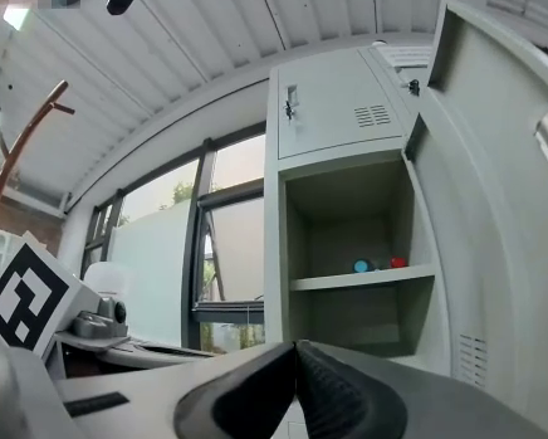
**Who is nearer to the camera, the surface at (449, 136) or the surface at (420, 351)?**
the surface at (449, 136)

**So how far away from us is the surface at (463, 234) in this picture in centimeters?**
16.6 centimeters

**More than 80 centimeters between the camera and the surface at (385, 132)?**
no

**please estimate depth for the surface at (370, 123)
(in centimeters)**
34.7 centimeters

